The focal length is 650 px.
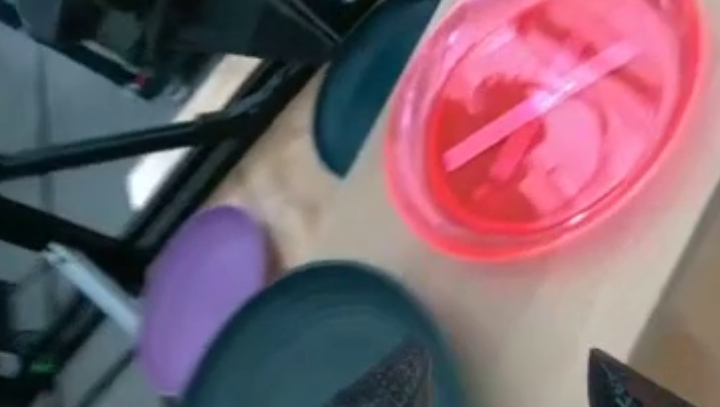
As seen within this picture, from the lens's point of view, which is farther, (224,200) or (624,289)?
(224,200)

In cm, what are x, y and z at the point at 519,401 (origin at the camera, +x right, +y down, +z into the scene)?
(6.3, 7.8, 24.6)

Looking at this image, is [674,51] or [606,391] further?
[674,51]

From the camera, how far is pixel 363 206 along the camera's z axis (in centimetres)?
35.7

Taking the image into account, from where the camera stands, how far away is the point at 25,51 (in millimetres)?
4346

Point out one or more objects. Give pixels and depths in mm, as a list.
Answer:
- shelf (620,264): 238 mm
- pink-red plate (554,91): 294 mm

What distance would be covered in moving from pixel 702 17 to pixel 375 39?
1.350 feet

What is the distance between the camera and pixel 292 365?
32.7 cm

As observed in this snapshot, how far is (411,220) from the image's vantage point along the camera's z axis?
0.31 m

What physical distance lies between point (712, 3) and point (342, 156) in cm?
37.8

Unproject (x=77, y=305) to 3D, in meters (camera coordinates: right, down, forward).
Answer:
(-0.350, 0.129, 0.850)

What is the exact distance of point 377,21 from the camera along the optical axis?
2.093 ft

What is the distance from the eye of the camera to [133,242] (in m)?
0.81

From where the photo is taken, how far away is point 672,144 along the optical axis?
0.24 m

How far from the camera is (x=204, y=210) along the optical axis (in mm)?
773

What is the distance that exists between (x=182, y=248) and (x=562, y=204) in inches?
21.10

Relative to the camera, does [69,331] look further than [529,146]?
Yes

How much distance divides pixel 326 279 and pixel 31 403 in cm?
71.7
